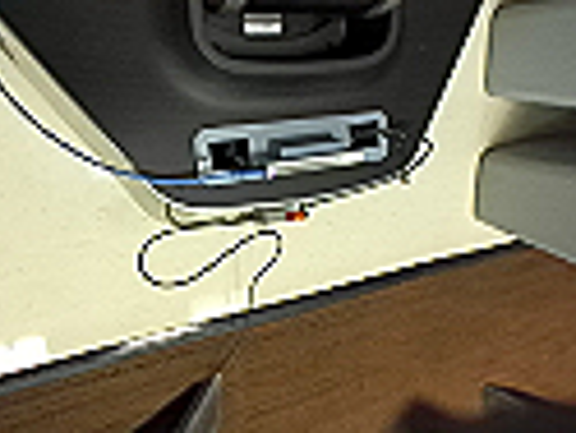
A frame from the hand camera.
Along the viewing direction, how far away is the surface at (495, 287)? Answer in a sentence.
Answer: I'd say 123.0 cm.
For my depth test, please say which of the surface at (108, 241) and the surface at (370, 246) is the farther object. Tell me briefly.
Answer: The surface at (370, 246).
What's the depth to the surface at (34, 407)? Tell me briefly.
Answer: Somewhere near 75.5 cm.
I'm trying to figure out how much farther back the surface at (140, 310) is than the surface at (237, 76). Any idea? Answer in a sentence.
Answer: That's about 41.4 cm.
